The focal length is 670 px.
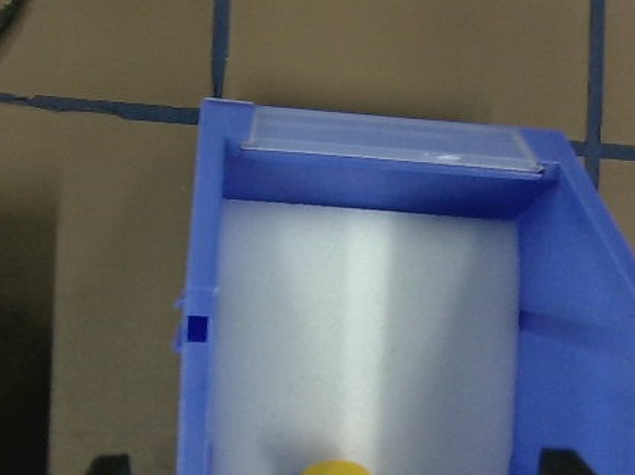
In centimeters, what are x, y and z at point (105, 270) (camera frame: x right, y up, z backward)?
(-12.4, -1.9, -38.4)

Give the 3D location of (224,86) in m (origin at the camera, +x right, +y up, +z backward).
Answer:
(-0.055, 0.090, -0.395)

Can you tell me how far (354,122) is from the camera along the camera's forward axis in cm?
35.8

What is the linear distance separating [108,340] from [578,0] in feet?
1.174

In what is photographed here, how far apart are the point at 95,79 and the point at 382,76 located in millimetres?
172

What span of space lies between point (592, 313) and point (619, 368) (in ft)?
0.097

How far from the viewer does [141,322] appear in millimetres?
387

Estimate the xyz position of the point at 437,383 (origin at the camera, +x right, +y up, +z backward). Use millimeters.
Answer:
(68, -83, -385)

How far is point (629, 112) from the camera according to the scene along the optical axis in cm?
43.4

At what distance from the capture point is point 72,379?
1.251 ft

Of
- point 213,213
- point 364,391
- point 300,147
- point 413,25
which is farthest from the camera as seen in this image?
point 413,25

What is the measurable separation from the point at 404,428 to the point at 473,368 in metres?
0.052

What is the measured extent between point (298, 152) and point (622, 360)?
0.178 m

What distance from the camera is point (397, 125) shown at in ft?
1.193

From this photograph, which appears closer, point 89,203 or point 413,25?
point 89,203

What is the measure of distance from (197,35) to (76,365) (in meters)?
0.207

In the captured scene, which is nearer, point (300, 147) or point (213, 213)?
point (213, 213)

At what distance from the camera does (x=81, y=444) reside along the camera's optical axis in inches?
15.04

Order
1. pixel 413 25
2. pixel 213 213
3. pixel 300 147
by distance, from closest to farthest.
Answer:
pixel 213 213 → pixel 300 147 → pixel 413 25

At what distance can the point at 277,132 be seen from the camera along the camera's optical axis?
13.35 inches

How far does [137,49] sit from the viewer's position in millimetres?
387

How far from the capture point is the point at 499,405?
390 millimetres
